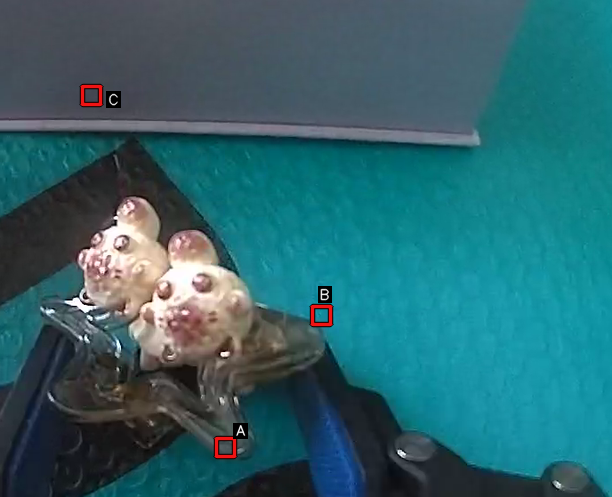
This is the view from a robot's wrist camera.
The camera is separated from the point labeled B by 5.5 in.
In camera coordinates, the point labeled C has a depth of 5.5 in.
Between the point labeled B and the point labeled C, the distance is 3.4 in.
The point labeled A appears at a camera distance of 3.9 in.
